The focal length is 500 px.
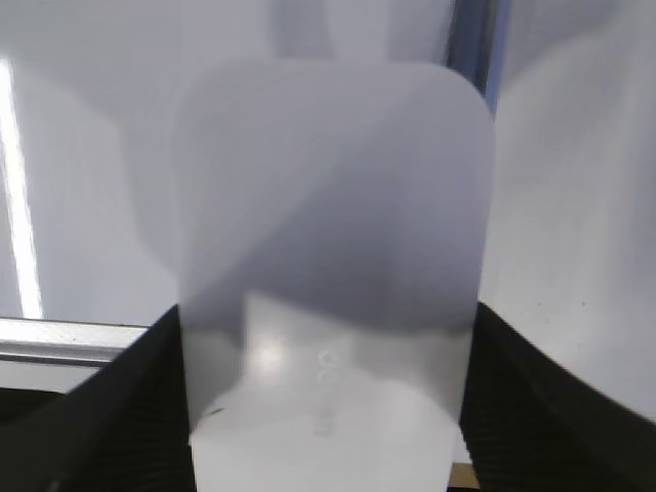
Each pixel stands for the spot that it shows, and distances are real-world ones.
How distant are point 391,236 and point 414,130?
21 millimetres

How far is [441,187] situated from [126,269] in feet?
0.49

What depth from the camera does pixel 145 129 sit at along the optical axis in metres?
0.18

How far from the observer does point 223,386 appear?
10.7 centimetres

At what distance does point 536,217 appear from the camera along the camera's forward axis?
0.20 m

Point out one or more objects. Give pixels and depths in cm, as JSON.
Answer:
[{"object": "eraser", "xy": [333, 255], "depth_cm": 9.8}]

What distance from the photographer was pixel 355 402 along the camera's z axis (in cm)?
10.9

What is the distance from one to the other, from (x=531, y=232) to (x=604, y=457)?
14.7 centimetres

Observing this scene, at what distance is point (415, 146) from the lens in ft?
0.31

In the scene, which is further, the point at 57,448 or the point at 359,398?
the point at 359,398

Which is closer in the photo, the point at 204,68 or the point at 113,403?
the point at 113,403

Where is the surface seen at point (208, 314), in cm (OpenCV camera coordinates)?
(-2.5, 1.8, 10.2)

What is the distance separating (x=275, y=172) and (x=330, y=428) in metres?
0.06

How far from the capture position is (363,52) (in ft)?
0.57

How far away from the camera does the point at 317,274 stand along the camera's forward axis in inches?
3.91

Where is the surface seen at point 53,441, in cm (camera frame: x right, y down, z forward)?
(-3.7, 2.8, 6.7)

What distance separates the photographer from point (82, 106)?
0.18 meters

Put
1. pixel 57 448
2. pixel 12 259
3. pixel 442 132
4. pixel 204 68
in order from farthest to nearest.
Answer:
pixel 12 259
pixel 204 68
pixel 442 132
pixel 57 448
